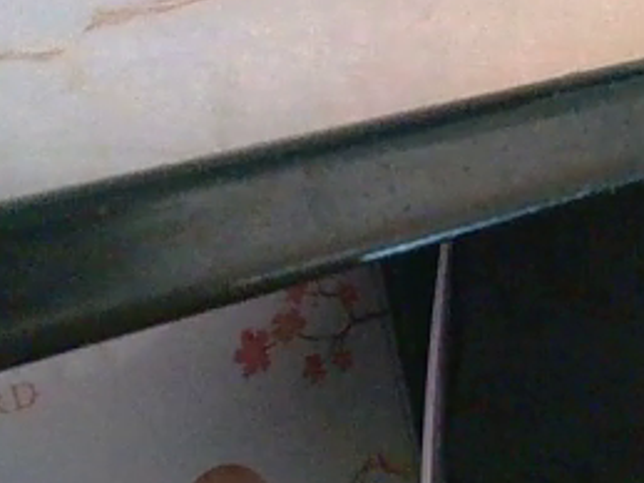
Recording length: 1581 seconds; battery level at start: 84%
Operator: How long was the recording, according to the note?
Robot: The recording was 1581 seconds long.
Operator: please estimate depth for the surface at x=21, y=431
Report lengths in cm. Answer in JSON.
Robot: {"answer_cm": 12.1}
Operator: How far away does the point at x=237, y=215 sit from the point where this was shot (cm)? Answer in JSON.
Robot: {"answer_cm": 6.5}
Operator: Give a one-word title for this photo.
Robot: Edge
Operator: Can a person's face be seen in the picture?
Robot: No, there's no face.
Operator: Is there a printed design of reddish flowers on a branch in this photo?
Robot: Yes, reddish flowers on a thin branch are printed on a pale surface.
